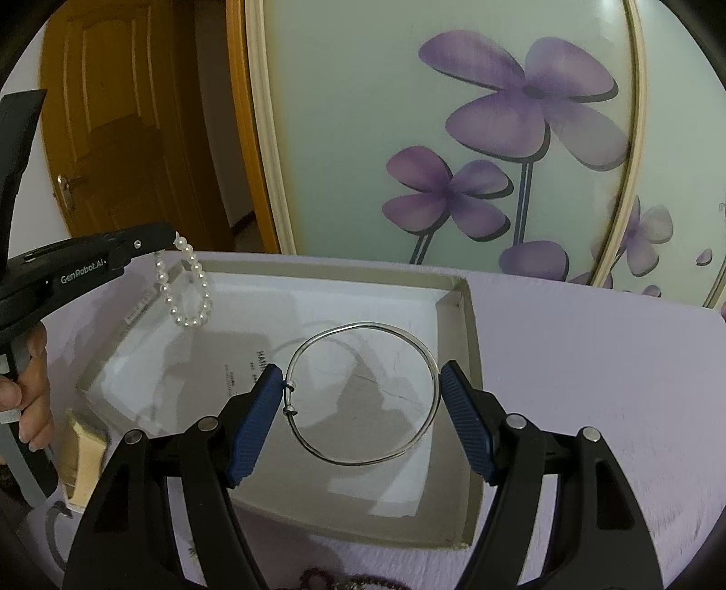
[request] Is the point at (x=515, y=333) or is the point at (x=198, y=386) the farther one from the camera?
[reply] the point at (x=515, y=333)
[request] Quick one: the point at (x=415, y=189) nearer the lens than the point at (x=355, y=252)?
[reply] yes
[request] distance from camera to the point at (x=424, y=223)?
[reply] 0.592 m
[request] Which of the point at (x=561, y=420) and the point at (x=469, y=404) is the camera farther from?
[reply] the point at (x=561, y=420)
